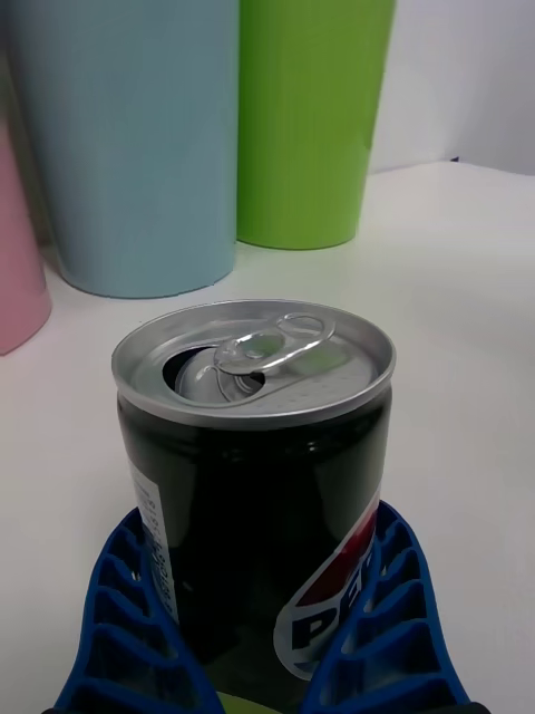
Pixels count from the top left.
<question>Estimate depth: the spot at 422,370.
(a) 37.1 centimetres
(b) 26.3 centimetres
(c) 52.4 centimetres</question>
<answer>b</answer>
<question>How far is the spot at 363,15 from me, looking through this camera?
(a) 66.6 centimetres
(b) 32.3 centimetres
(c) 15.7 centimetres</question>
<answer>b</answer>
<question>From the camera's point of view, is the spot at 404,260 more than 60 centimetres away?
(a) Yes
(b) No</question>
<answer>b</answer>
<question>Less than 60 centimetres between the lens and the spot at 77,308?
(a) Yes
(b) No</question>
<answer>a</answer>
